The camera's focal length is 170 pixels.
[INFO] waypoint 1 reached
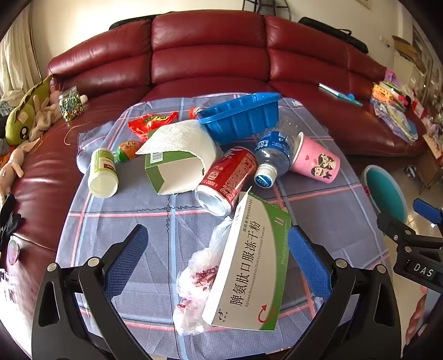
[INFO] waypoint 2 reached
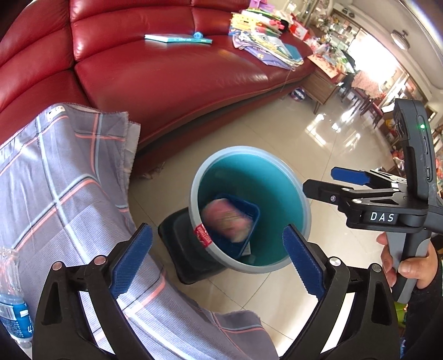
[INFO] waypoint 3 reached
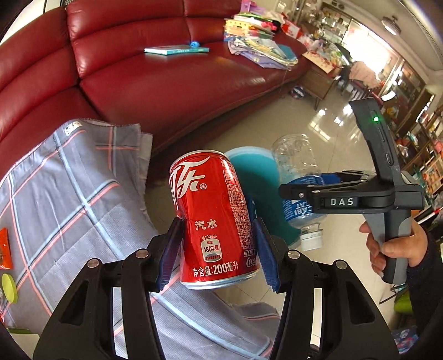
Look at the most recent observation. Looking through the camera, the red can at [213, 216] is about 3.9 inches away.
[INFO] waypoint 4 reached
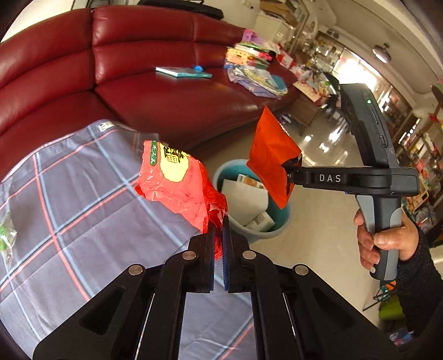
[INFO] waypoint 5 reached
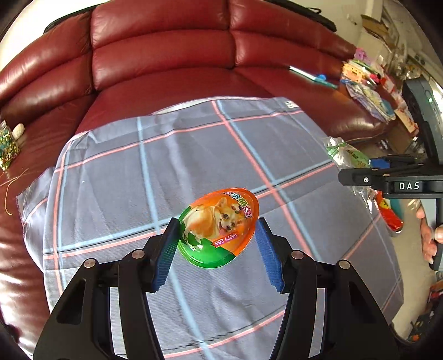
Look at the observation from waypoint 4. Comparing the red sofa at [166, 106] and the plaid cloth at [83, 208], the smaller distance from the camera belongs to the plaid cloth.
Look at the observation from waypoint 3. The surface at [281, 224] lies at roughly 15.9 inches from the camera.
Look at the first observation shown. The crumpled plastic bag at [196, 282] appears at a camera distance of 5.8 inches.
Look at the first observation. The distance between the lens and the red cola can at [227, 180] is 8.2 inches.
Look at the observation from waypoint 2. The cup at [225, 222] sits 13.4 inches from the camera.
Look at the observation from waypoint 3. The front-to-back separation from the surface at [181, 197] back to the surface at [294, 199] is 2.4 inches.
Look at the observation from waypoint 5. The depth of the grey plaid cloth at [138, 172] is 9.3 inches.
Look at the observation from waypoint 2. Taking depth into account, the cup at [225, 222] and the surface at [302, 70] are 49.8 inches apart.
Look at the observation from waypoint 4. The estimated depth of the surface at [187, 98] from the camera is 25.9 inches.
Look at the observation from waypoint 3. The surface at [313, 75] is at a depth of 48.4 inches.
